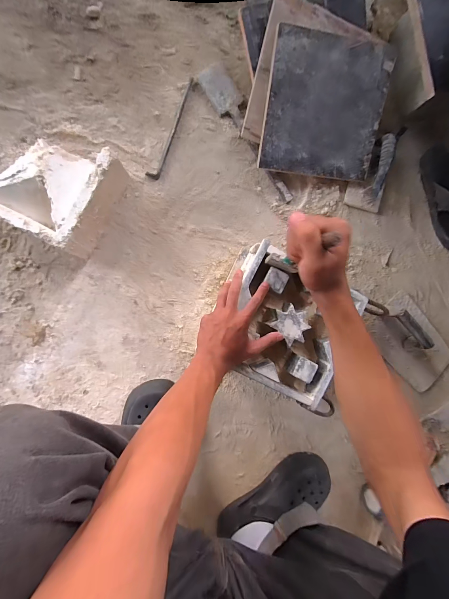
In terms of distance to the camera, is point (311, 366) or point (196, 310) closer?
point (311, 366)

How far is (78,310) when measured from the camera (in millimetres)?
554

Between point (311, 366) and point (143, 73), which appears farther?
point (143, 73)

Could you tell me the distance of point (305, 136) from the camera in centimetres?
55.9

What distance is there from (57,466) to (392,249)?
731mm

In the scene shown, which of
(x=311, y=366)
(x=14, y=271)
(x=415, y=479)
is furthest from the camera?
(x=14, y=271)

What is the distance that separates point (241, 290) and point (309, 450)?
43.8 centimetres

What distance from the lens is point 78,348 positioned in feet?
1.819

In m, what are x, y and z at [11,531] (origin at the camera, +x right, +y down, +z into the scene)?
(-0.118, 0.128, 0.146)

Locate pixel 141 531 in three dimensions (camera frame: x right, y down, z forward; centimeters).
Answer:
(-5.3, 14.7, 16.8)

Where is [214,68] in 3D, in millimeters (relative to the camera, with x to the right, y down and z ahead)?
(-22, -490, 562)

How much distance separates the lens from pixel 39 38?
0.548m

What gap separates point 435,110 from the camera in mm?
573

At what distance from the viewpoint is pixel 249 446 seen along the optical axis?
1.983 feet

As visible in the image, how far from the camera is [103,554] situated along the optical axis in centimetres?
15.7

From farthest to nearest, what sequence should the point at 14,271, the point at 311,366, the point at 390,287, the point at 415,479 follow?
the point at 390,287
the point at 14,271
the point at 311,366
the point at 415,479

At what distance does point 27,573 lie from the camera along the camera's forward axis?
0.503 ft

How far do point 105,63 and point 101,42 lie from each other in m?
0.043

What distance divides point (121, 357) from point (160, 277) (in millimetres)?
190

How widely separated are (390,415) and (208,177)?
53.9cm

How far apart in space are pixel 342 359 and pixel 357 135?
503 mm

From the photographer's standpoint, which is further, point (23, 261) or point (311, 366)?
point (23, 261)

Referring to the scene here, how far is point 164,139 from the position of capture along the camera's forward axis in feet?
1.863
